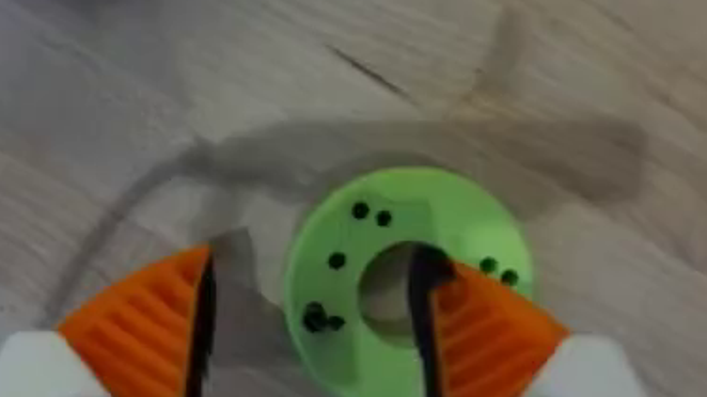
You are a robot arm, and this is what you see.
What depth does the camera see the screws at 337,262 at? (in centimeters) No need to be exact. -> 24 cm.
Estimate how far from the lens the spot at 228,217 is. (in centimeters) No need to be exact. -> 25 cm.
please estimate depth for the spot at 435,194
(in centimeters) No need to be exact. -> 24 cm.
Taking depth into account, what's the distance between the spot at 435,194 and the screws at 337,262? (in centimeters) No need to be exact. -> 4 cm.
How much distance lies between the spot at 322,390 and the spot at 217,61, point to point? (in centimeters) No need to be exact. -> 13 cm.
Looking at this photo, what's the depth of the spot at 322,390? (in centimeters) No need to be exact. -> 25 cm.
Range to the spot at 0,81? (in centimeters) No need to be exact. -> 24 cm.
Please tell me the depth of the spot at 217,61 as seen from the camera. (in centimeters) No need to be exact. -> 25 cm.
